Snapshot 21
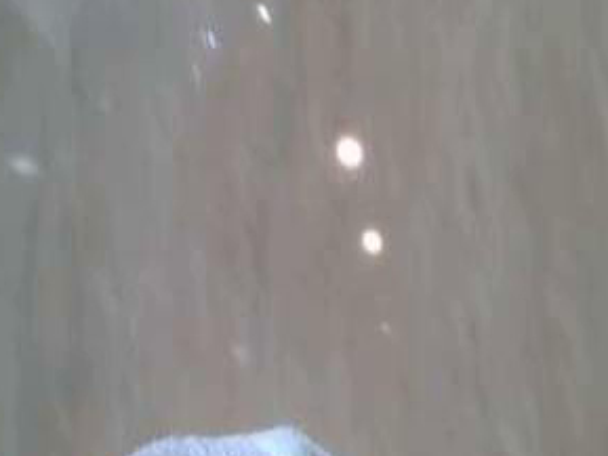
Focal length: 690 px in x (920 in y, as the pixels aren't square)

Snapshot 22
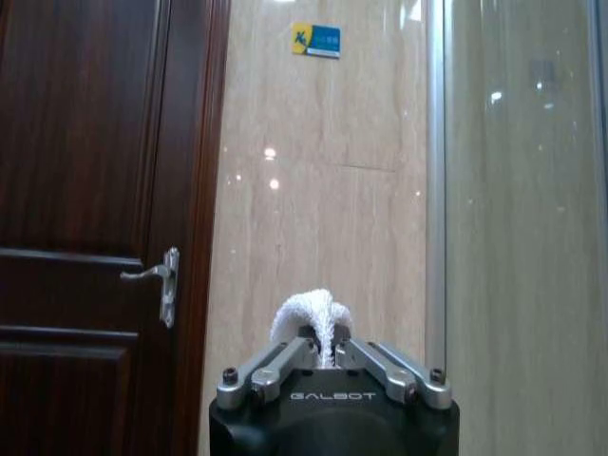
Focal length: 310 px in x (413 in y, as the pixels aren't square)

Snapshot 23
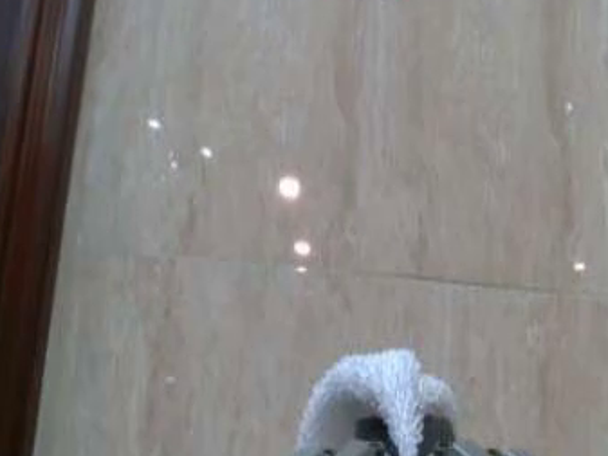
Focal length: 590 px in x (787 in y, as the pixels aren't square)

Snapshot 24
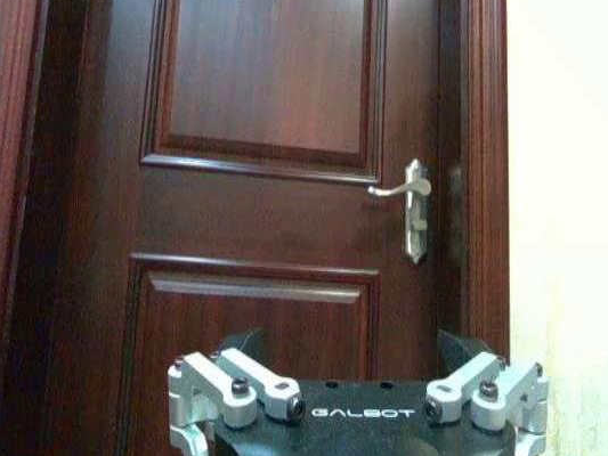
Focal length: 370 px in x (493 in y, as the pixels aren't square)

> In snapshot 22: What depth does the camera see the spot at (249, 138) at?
0.712 m.
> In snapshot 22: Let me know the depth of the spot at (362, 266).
It's about 0.705 m away.
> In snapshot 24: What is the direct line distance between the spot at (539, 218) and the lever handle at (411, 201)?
Looks like 0.215 m.
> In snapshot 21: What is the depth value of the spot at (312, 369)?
Roughly 0.262 m.
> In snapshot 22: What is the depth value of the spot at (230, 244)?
0.684 m.
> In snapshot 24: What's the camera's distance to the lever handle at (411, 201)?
Close to 0.679 m.
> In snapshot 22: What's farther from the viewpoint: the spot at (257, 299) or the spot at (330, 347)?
I think the spot at (257, 299).
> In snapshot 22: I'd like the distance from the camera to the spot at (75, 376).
0.716 m, roughly.
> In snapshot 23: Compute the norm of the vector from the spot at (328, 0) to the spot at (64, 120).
Just about 0.238 m.
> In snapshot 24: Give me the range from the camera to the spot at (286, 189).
I'd say 0.676 m.
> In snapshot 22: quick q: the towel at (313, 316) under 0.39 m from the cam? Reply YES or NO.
YES
